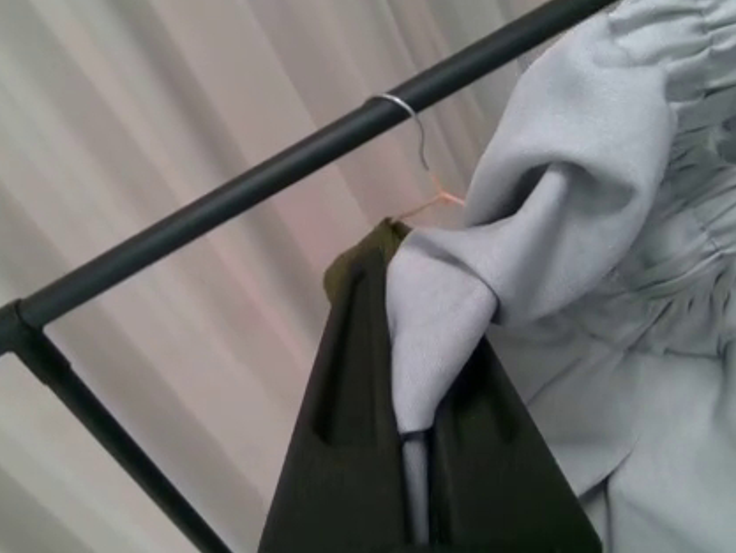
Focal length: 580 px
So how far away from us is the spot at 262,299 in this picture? The camera sees the spot at 262,299 at a depth of 1.186 m.
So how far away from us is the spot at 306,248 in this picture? The camera sees the spot at 306,248 at a depth of 1.172 m.
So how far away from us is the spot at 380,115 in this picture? The camera sees the spot at 380,115 at a depth of 0.408 m.
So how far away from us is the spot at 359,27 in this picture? The camera sees the spot at 359,27 at a depth of 0.999 m.
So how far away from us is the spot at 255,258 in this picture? The camera sees the spot at 255,258 at a depth of 1.142 m.
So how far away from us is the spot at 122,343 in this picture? The camera sees the spot at 122,343 at a depth of 1.150 m.
